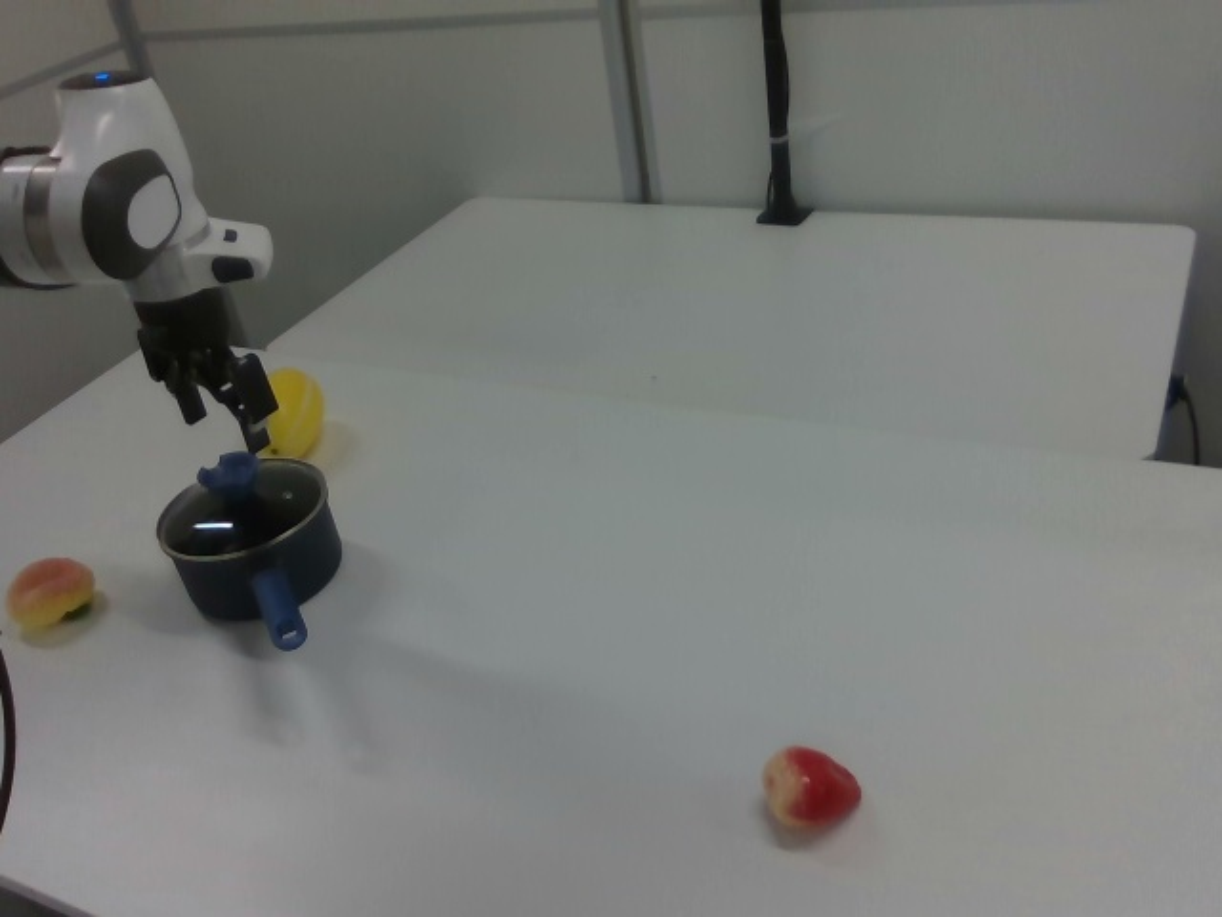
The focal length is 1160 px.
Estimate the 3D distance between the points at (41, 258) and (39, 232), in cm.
2.1
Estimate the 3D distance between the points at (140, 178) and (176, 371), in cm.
23.9
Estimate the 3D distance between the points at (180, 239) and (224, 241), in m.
0.037
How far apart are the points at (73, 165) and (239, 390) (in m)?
0.247
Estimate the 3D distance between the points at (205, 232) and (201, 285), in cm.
4.5
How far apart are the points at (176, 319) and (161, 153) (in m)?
0.148
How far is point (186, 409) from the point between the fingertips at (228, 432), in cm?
4.8
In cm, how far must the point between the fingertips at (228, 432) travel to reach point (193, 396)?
5.1
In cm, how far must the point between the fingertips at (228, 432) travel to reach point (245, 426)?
5.9
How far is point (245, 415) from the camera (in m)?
1.056
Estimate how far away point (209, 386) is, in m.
1.048
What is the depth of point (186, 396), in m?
1.117
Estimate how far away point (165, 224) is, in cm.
89.3
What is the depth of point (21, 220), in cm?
83.6
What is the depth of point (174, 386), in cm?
110.0
